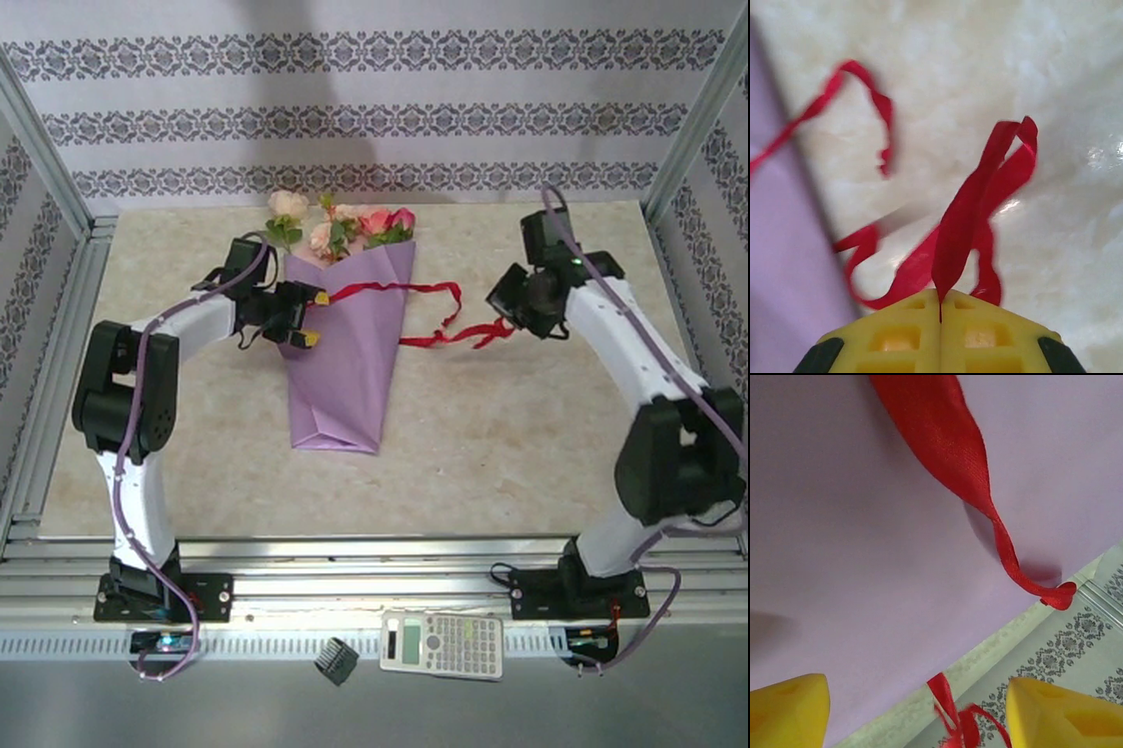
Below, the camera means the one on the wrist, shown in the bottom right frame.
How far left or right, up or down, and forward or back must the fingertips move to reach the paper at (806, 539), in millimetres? left 35mm; up 38mm; forward 25mm
